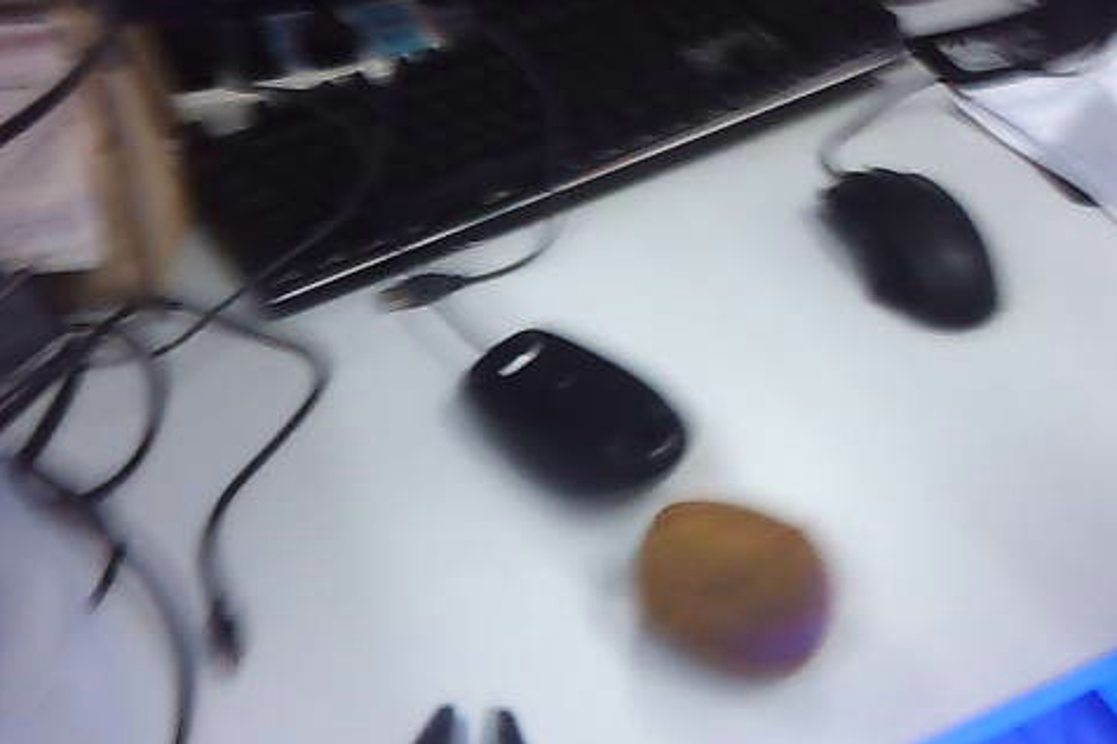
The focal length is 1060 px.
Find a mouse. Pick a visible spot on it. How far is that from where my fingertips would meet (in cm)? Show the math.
Where the fingertips would meet: pixel (474, 725), depth ~ 9.5 cm
Mouse: pixel (916, 242), depth ~ 51.1 cm
Ahead = object depth - fingertip depth = 51.1 - 9.5 = 41.6 cm
Right of the fingertips ~ 17.1 cm
Down from the fingertips ~ -6.5 cm
Straight-line distance = sqrt(ahead**2 + right**2 + down**2) = sqrt(41.6**2 + 17.1**2 + (-6.5)**2) = 45.4 cm
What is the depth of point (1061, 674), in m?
0.383
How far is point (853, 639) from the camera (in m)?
0.391
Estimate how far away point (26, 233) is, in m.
0.479
